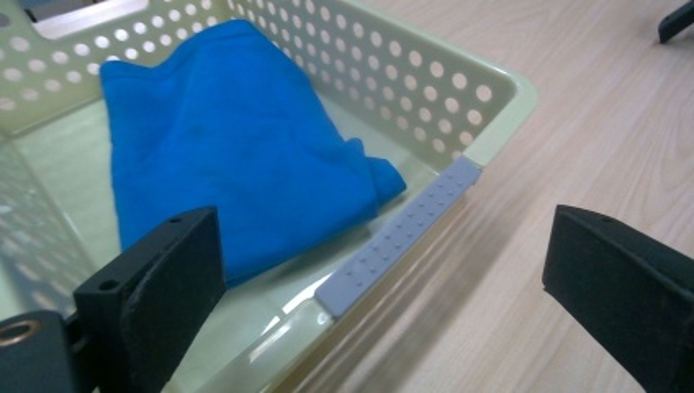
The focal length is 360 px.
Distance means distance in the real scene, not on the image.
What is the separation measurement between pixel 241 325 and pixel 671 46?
0.459 m

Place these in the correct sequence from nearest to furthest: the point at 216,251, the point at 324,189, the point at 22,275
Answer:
the point at 216,251 < the point at 22,275 < the point at 324,189

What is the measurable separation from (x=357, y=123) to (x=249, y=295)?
146 millimetres

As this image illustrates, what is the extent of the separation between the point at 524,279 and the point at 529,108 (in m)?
0.096

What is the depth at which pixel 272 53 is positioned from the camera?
10.98 inches

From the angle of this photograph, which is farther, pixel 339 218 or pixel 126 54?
pixel 126 54

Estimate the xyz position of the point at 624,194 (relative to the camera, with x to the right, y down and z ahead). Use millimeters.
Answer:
(184, -2, 234)

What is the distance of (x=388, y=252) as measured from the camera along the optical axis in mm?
113

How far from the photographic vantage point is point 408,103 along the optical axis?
226 millimetres

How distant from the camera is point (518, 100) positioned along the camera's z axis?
0.160 m

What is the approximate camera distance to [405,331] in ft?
0.589

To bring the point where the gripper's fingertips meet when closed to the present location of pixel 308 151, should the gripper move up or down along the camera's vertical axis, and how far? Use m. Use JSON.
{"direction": "up", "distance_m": 0.037}

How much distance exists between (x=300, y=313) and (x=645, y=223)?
0.234 m

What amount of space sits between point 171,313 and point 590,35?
443 millimetres

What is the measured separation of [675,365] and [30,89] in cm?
35.4

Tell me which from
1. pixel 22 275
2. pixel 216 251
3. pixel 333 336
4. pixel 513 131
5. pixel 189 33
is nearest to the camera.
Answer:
pixel 216 251

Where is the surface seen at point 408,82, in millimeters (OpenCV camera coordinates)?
(37, -69, 216)

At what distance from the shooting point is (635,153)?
0.257 meters

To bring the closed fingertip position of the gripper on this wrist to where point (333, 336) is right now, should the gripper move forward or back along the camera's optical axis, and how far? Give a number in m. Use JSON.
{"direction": "forward", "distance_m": 0.064}

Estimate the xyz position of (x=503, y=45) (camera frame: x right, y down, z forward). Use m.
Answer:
(0.151, -0.147, 0.343)

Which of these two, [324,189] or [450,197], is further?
[324,189]

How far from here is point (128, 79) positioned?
26.3 cm

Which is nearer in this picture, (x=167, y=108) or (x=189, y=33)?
(x=167, y=108)

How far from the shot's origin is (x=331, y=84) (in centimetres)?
26.9

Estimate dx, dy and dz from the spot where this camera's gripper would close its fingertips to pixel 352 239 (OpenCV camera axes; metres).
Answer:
(-0.006, 0.018, 0.095)

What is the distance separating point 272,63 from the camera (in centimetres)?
27.4

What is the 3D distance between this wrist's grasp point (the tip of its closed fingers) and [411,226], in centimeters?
1.3
